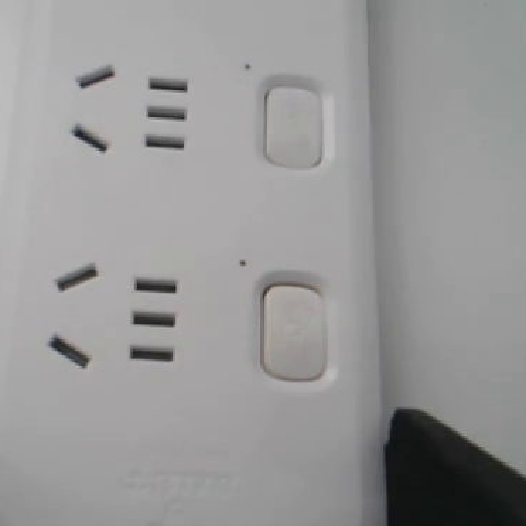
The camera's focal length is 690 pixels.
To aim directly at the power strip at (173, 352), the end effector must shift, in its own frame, up.
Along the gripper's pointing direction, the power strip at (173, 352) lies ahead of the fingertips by 6 mm.
